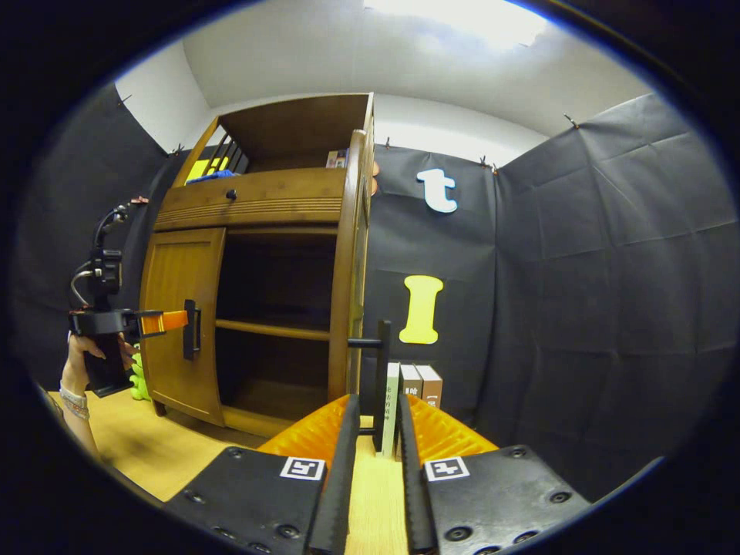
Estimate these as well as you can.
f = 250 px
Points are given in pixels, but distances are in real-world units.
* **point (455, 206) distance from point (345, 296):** 112.6 cm
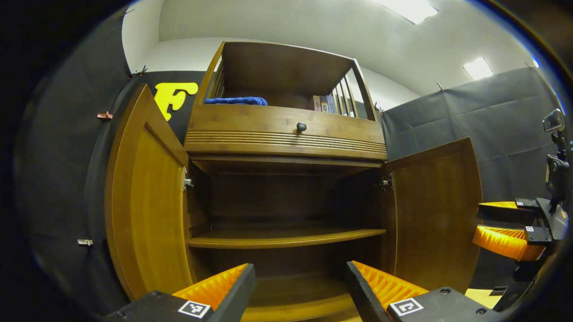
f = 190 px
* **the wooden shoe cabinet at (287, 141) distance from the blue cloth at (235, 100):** 22.1 cm
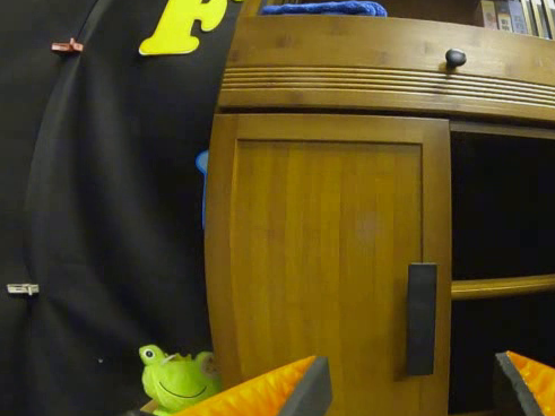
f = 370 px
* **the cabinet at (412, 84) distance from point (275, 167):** 19.7 cm
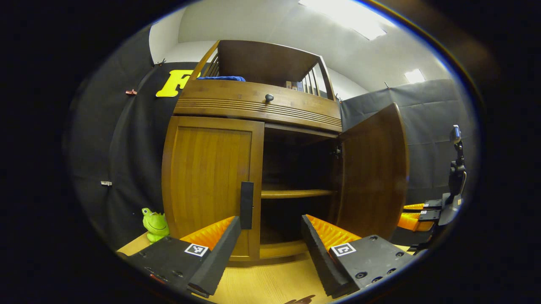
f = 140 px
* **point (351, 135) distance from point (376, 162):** 14.5 cm
